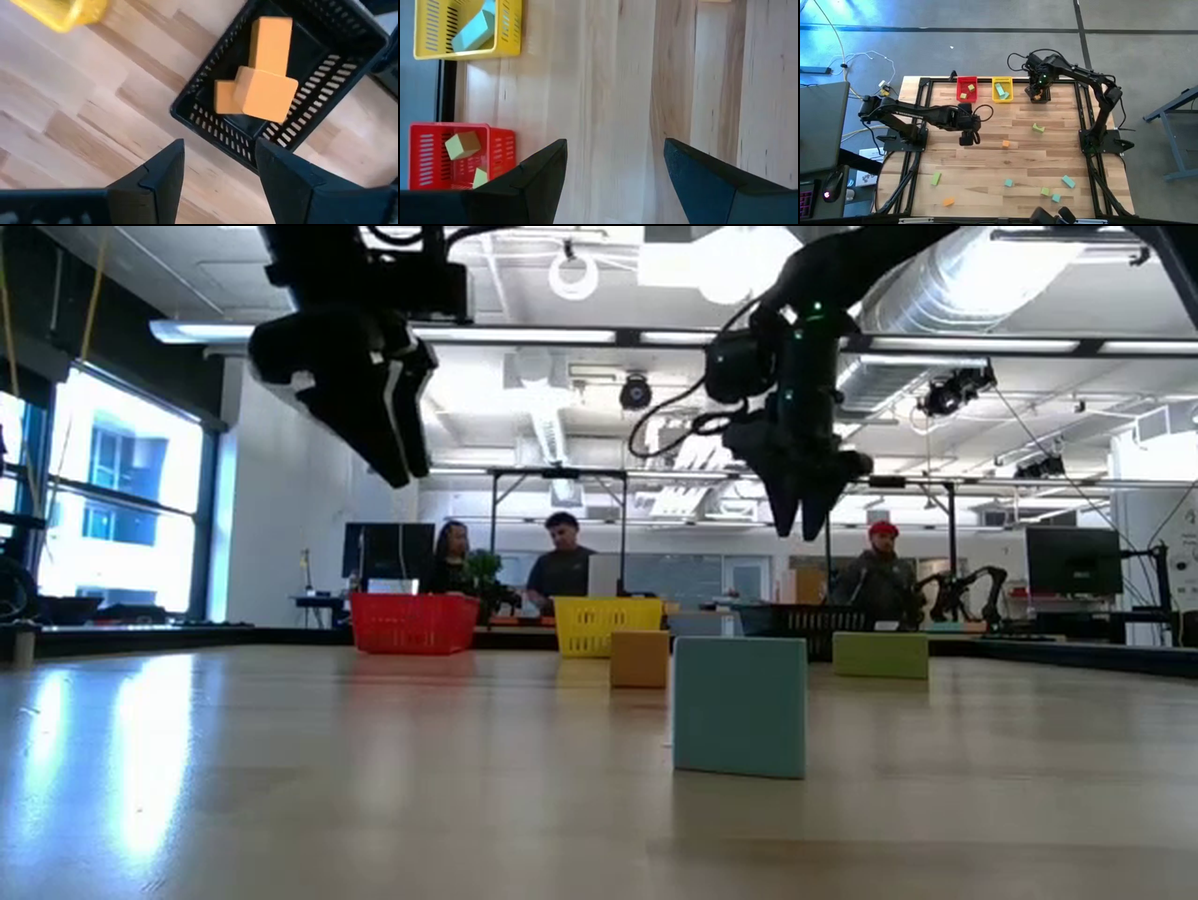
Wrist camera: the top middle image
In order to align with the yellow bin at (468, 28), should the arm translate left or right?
That's left.
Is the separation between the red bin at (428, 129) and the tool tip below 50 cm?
Yes
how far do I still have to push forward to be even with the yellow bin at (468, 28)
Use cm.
21.6 cm.
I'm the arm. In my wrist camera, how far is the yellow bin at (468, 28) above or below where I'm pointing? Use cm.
Just 7.3 cm up.
